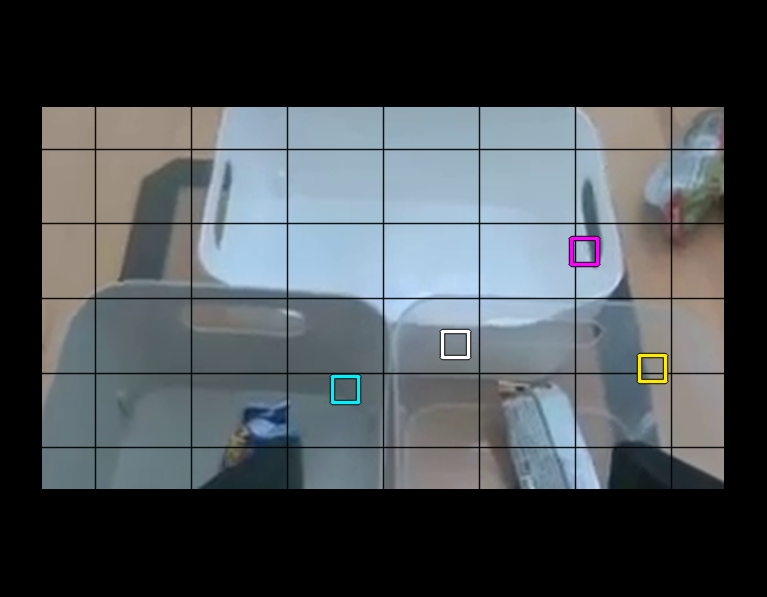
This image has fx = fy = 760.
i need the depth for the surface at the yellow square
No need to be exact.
16 inches

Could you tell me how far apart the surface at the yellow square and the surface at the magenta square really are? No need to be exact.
3 inches

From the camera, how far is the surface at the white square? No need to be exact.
14 inches

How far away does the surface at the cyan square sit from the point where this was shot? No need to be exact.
15 inches

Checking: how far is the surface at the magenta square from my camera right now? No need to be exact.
16 inches

